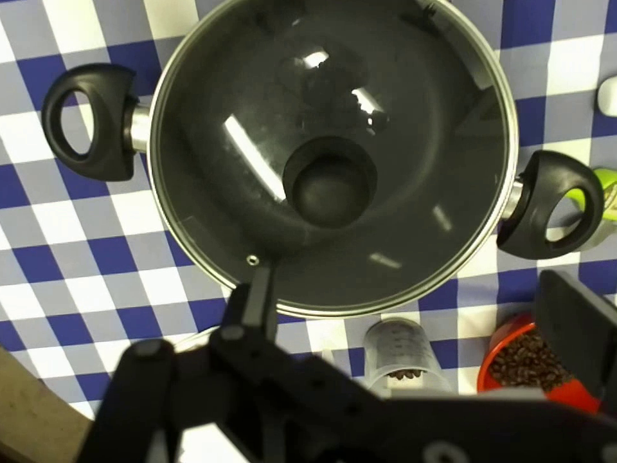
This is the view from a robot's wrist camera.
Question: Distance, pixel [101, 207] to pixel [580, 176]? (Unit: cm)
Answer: 40.8cm.

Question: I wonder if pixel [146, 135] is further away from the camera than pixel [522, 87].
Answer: No.

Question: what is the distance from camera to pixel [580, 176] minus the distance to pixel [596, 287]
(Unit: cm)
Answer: -17.7cm.

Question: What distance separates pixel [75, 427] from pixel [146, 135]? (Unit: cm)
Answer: 175.6cm.

